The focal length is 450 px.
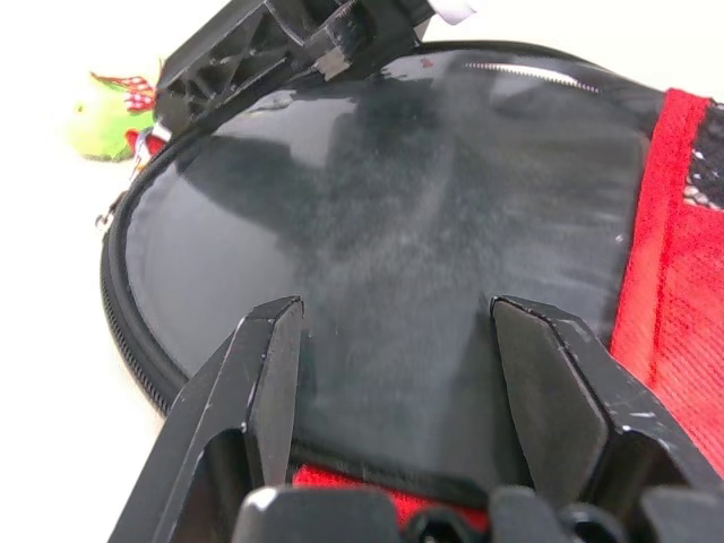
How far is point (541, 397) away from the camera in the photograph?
8.4cm

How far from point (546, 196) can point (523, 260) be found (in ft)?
0.09

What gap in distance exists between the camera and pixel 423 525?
0.199 ft

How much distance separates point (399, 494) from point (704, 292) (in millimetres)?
80

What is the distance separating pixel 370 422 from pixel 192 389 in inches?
1.69

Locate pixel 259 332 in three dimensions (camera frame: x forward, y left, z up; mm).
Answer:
(81, 19, -11)

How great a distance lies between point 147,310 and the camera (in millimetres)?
124

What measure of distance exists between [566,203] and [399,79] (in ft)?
0.30

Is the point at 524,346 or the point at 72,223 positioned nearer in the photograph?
the point at 524,346

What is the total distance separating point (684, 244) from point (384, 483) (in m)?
0.09

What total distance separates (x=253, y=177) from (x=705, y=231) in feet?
0.44

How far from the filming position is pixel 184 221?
0.489 feet

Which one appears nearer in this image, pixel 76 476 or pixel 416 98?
pixel 76 476

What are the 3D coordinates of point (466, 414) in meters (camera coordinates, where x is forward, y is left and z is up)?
(0.097, -0.023, -0.031)

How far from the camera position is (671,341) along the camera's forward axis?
9.1 cm

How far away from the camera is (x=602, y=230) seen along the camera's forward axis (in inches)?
5.02

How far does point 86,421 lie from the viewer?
0.358ft

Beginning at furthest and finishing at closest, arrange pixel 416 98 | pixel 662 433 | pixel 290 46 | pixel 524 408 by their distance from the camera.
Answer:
pixel 416 98 → pixel 290 46 → pixel 524 408 → pixel 662 433

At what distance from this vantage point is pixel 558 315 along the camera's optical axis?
0.307 feet

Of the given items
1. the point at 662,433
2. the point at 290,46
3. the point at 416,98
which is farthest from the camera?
the point at 416,98

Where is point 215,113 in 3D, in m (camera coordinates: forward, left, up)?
(0.150, 0.049, 0.054)

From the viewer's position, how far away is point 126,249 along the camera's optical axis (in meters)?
0.14

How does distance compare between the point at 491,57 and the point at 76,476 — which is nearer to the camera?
the point at 76,476
